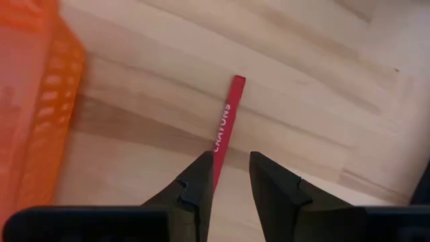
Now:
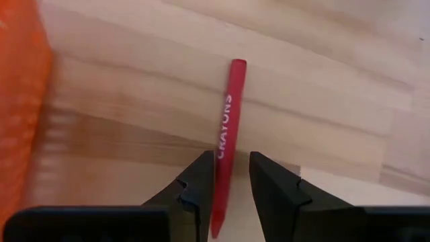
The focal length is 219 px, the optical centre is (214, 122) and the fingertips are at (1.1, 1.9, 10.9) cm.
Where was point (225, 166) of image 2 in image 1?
[219, 158]
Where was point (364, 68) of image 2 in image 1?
[343, 90]
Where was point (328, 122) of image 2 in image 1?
[307, 132]
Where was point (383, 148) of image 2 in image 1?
[347, 157]
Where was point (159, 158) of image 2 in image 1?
[167, 146]
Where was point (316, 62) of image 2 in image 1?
[304, 82]
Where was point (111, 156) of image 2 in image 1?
[130, 140]
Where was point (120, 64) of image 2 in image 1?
[142, 68]
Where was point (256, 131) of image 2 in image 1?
[247, 134]
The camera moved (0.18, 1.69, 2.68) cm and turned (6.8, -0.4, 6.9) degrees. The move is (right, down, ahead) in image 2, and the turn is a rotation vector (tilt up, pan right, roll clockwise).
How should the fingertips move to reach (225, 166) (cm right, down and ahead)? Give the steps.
Same point in image 1: (219, 158)
Lens distortion: small
With the camera's turn undone = (219, 158) rotated by (-6.8, 0.4, -6.9) degrees = (227, 184)
Shift in y = 184 - 166 = 18 px
Pixels from centre = 184 - 122 = 62 px
Depth = (focal length * move down - pixels from centre * move ahead) / shift = (219 * 1.69 - 62 * 2.68) / 18 = (370.11 - 166.16) / 18 = 203.95 / 18 = 11.3 cm
Right of the camera = (x - centre x) * depth / focal length = (225 - 214) * 11.3 / 219 = 0.6 cm
Down from the camera = (y - centre y) * depth / focal length = (166 - 122) * 11.3 / 219 = 2.3 cm
Offset = (right, down, depth) - fingertips = (0.6, 2.3, 11.3) - (1.1, 1.9, 10.9) = (-0.5, 0.4, 0.4) cm
Between the fingers? yes
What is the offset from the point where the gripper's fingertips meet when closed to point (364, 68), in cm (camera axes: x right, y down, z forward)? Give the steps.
Same point in image 1: (343, 90)
Lens distortion: small
With the camera's turn undone = (343, 90) rotated by (-6.8, 0.4, -6.9) degrees = (340, 101)
Shift in y = 101 - 68 = 33 px
Pixels from centre = 101 - 122 = -21 px
Depth = (focal length * move down - pixels from centre * move ahead) / shift = (219 * 1.69 - (-21) * 2.68) / 33 = (370.11 - (-56.28)) / 33 = 426.39 / 33 = 12.9 cm
Right of the camera ≈ 9.0 cm
Down from the camera ≈ -3.2 cm
Offset = (right, down, depth) - fingertips = (9.0, -3.2, 12.9) - (1.1, 1.9, 10.9) = (7.9, -5.1, 2.0) cm
Between the fingers? no
